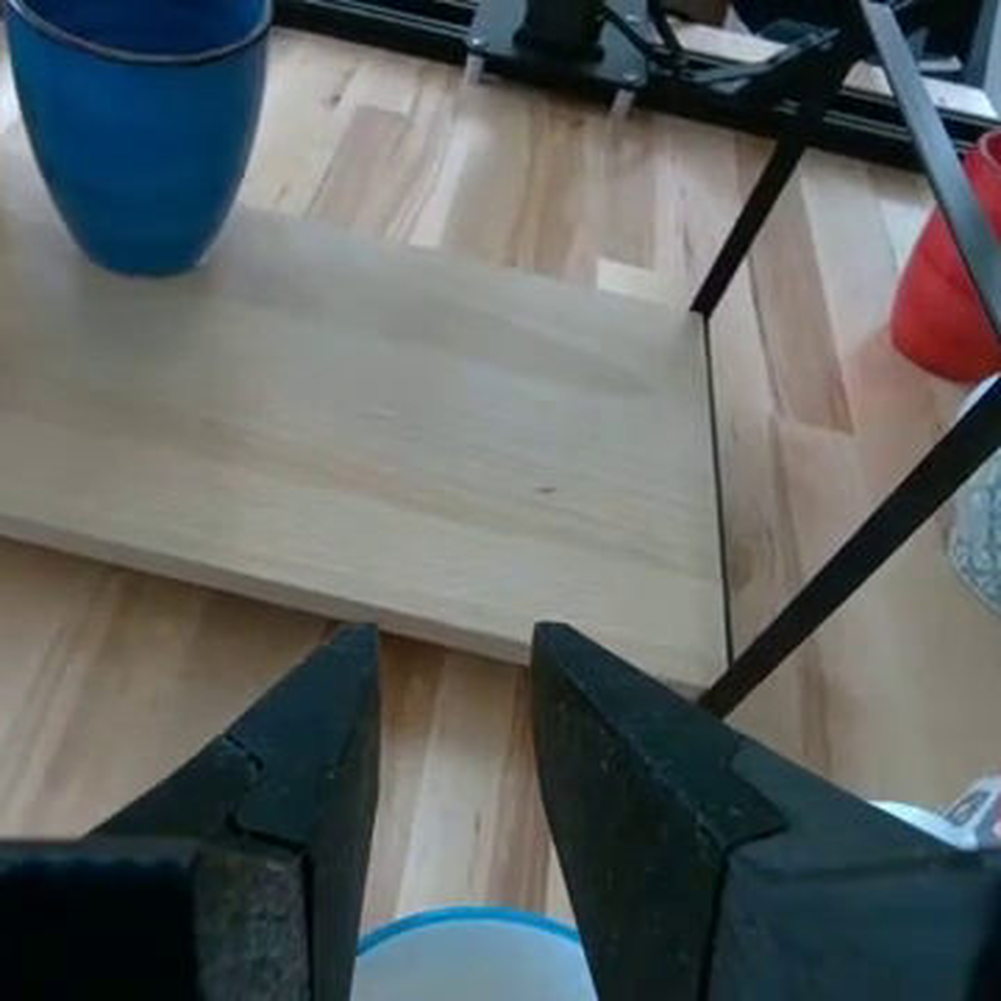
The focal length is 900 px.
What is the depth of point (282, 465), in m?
0.32
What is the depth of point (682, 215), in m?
0.56
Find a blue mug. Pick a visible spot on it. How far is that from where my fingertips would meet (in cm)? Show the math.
Where the fingertips would meet: pixel (468, 665), depth ≈ 11.0 cm
Blue mug: pixel (140, 70), depth ≈ 28.1 cm
Forward = object depth − fingertip depth = 28.1 − 11.0 = 17.1 cm
Right of the fingertips ≈ -8.7 cm
Down from the fingertips ≈ -15.6 cm
Distance = √(forward² + right² + down²) = √(17.1² + (-8.7)² + (-15.6)²) = 24.7 cm
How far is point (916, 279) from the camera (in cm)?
47.1
